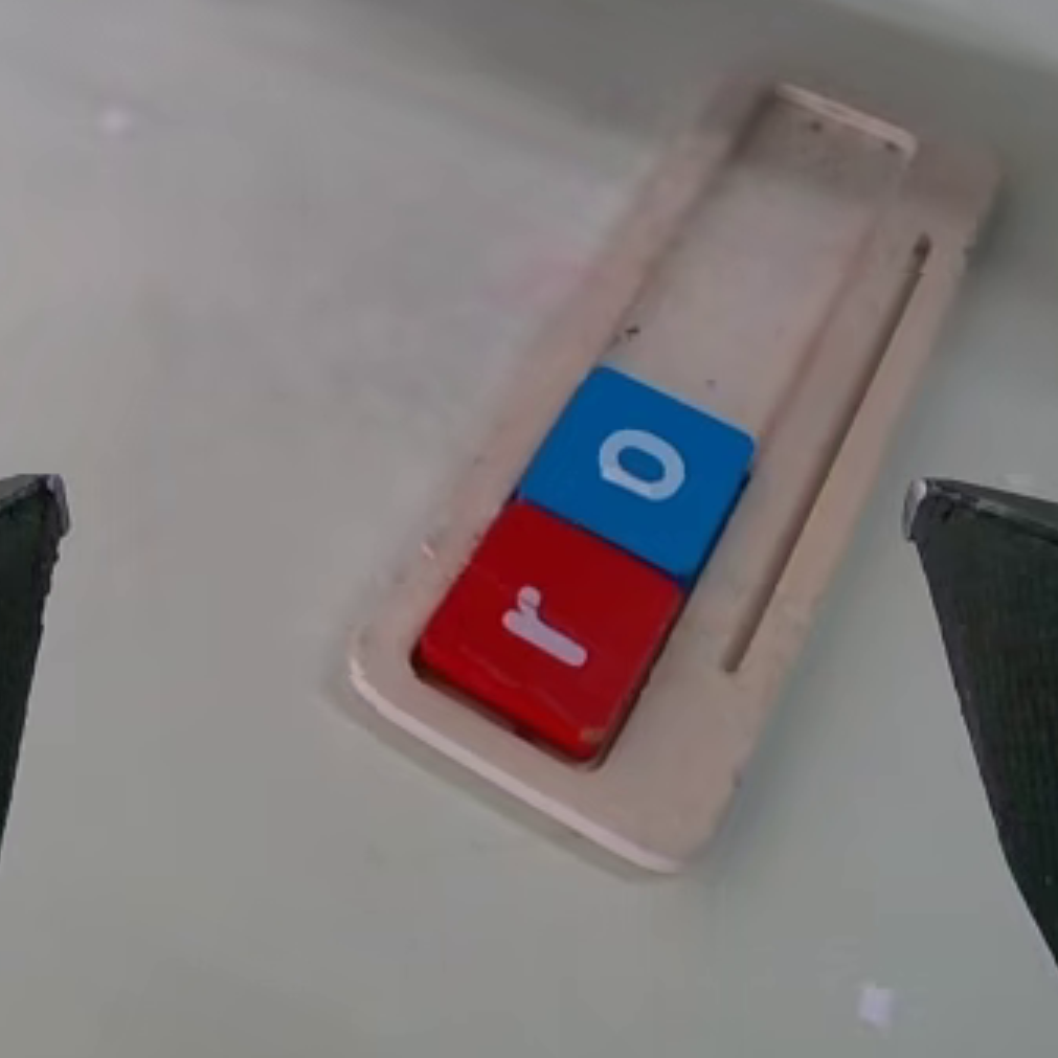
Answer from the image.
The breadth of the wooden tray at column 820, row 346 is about 62 mm.
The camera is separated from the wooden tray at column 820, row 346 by 224 mm.
